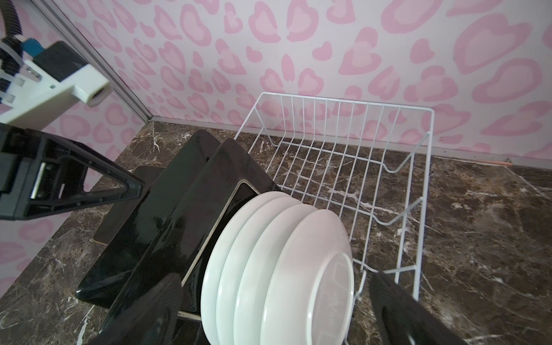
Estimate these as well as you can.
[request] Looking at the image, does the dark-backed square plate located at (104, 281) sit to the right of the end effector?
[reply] no
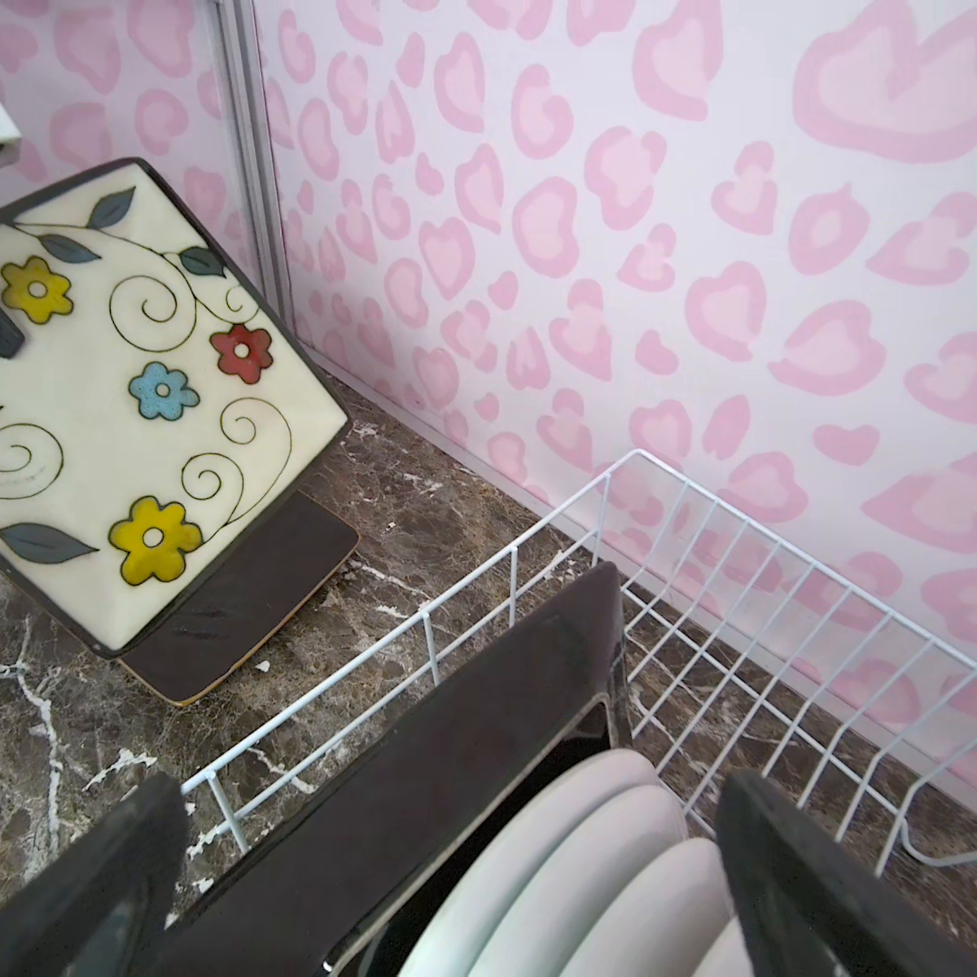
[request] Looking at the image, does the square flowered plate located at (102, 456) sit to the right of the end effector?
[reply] no
